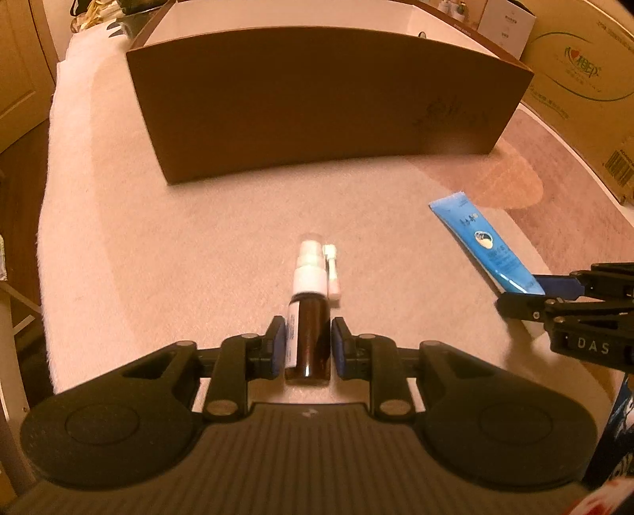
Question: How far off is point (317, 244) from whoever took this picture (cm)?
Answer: 18.9

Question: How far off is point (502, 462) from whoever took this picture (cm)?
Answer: 3.6

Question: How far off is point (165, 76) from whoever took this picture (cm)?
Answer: 13.9

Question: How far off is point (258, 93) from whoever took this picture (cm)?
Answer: 17.1

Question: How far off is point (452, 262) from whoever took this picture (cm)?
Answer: 20.3

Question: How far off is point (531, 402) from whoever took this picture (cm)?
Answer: 5.0

